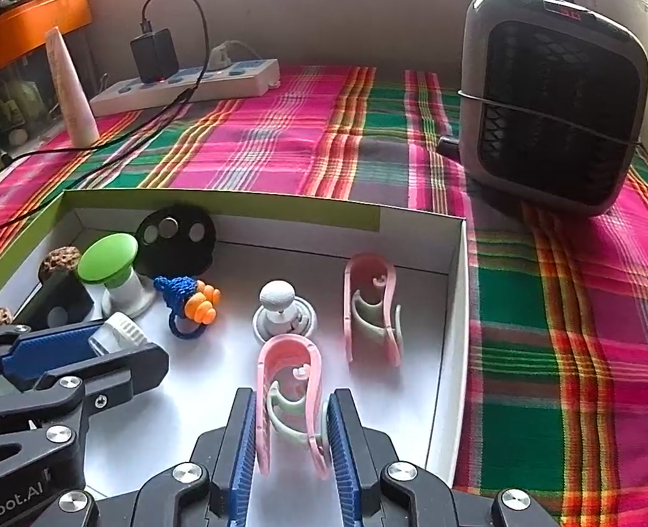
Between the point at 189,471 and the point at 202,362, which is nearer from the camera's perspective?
the point at 189,471

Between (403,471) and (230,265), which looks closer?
(403,471)

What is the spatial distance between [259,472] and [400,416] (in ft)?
0.179

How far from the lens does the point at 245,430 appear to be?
0.298 ft

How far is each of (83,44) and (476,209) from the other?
641mm

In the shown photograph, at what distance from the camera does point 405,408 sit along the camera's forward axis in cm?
13.1

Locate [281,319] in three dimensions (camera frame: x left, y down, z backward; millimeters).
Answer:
(16, 21, -139)

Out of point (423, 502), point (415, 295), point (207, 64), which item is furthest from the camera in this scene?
point (207, 64)

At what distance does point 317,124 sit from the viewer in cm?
31.1

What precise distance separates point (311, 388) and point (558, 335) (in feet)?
0.398

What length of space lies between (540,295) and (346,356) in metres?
0.105

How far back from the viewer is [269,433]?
116 mm

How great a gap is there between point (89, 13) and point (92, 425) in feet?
2.094

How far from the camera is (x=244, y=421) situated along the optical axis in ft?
0.310

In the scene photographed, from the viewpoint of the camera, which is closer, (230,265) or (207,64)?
(230,265)

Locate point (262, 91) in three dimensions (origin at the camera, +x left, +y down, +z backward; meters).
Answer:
(0.063, -0.190, -0.382)

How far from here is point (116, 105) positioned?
40.9 cm

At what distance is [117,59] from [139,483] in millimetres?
659

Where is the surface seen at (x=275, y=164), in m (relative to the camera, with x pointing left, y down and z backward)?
(0.033, -0.071, -0.262)

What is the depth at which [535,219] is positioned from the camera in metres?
0.209

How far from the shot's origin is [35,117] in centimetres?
42.2

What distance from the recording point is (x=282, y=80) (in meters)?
0.417

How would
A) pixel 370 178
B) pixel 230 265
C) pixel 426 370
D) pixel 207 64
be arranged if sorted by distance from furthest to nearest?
pixel 207 64, pixel 370 178, pixel 230 265, pixel 426 370
